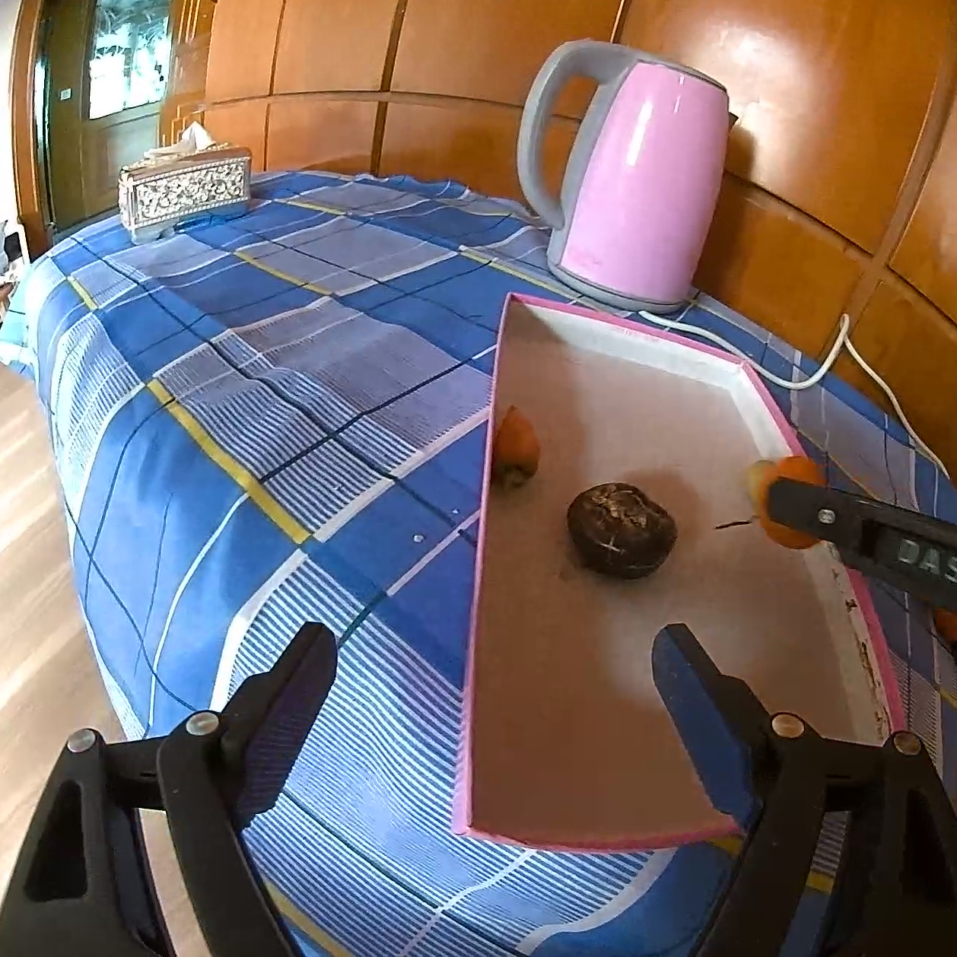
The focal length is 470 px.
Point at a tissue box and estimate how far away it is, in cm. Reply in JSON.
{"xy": [185, 189], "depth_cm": 37.2}
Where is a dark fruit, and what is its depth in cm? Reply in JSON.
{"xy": [621, 530], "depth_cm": 17.3}
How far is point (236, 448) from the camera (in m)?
0.195
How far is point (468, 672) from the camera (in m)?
0.121
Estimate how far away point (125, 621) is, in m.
0.182
